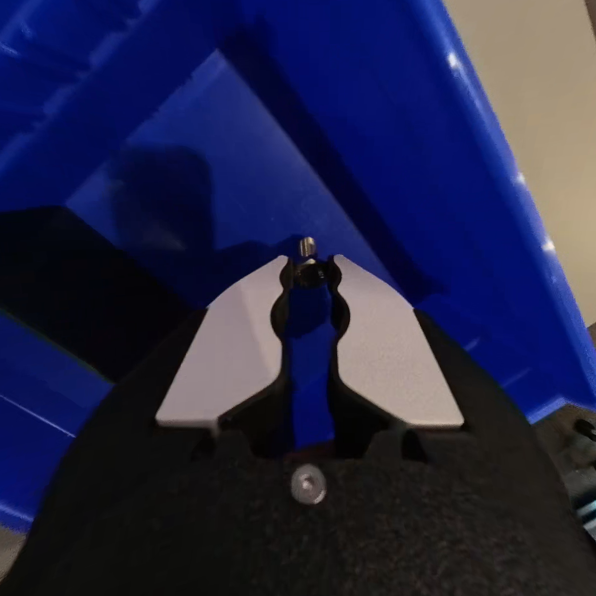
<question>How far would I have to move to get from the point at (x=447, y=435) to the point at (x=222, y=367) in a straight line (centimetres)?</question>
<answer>5.3 cm</answer>
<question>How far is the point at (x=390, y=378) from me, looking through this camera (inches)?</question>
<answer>2.8 in</answer>
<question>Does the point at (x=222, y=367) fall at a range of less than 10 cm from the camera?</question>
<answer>yes</answer>
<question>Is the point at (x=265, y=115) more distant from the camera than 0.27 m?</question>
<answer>no</answer>
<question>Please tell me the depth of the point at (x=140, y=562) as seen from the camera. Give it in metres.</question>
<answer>0.045 m</answer>
